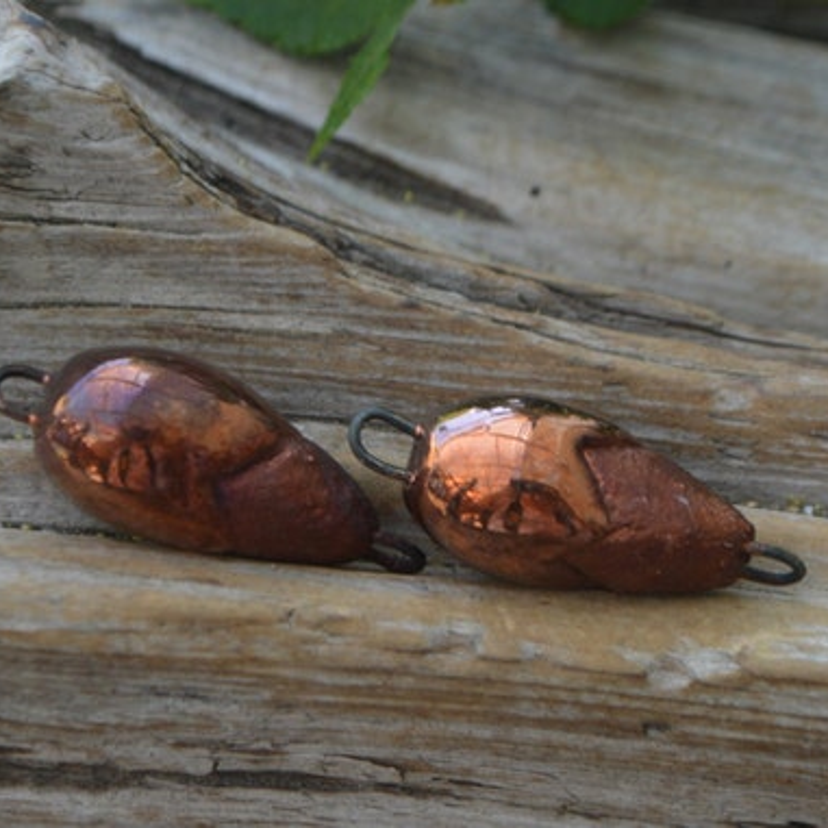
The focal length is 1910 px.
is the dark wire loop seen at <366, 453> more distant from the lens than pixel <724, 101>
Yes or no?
No
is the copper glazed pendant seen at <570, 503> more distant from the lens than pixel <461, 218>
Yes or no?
No
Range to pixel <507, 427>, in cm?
16.4 centimeters
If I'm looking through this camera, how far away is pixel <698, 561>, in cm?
16.5 centimeters
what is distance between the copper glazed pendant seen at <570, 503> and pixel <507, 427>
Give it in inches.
0.3 inches
